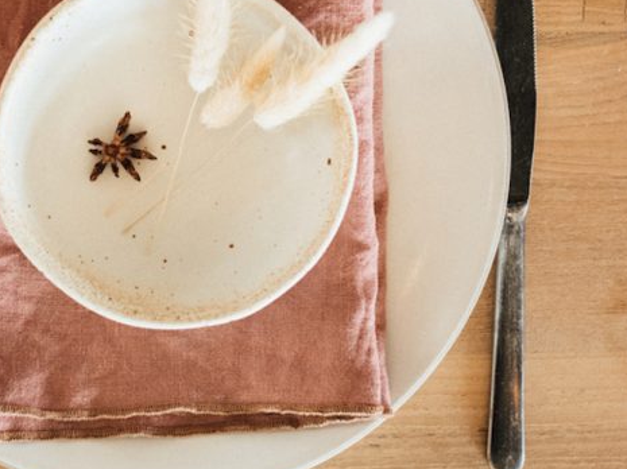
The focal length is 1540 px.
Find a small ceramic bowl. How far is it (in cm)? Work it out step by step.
Location: (206, 174)
Edges: (27, 41), (297, 279)
Span in pixels = sqrt((297 - 27)^2 + (279 - 41)^2) = 360 px
Actual span: about 14.4 cm
Depth = focal length * actual span / span in pixels = 1540 * 14.4 / 360 = 61.6 cm
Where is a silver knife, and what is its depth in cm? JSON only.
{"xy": [521, 189], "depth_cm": 64.5}
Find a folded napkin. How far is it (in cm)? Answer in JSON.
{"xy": [100, 353], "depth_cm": 61.8}
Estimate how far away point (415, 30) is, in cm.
62.9
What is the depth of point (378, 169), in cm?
63.1
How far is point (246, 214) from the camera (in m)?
0.615
